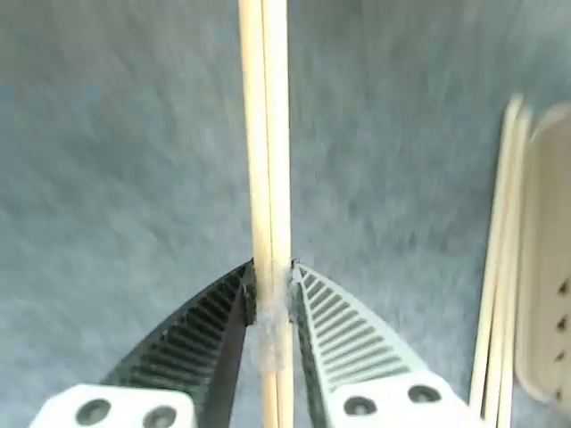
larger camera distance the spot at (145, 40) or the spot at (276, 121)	the spot at (145, 40)
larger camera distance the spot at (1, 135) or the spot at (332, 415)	the spot at (1, 135)
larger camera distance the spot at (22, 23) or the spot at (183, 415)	the spot at (22, 23)
